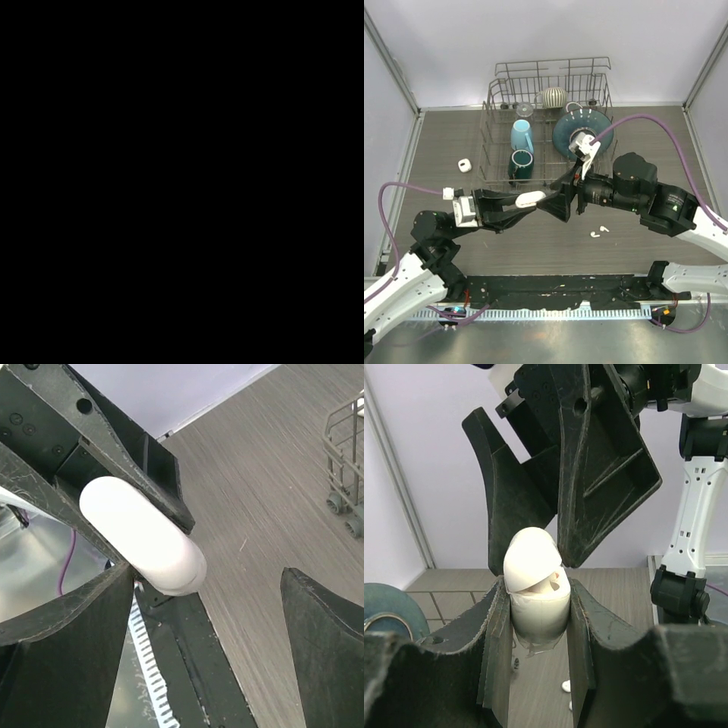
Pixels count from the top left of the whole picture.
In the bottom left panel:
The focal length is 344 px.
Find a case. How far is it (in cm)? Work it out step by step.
Pixel: (141, 537)
Edges: (91, 482), (198, 588)
Span in pixels = √((198 - 91)² + (588 - 482)²) = 151 px
Physical span ≈ 6.5 cm
Distance = focal length · physical span / span in pixels = 344 · 6.5 / 151 = 14.8 cm
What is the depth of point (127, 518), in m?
0.141
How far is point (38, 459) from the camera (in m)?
0.194
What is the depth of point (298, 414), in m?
0.626
